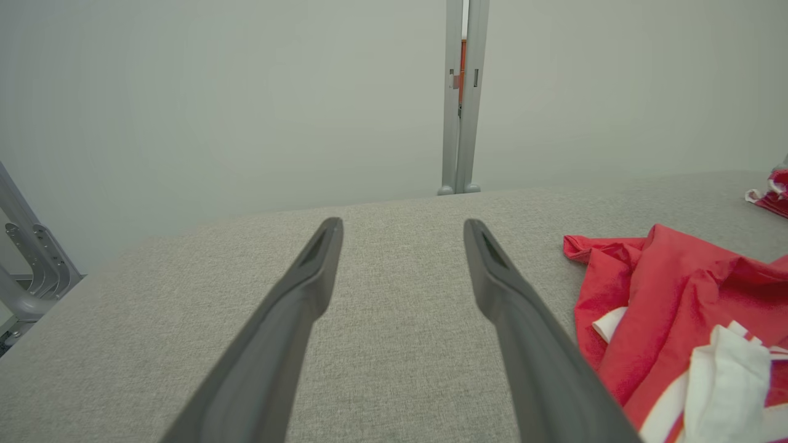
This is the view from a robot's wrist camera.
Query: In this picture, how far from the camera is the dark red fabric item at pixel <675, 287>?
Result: about 202 millimetres
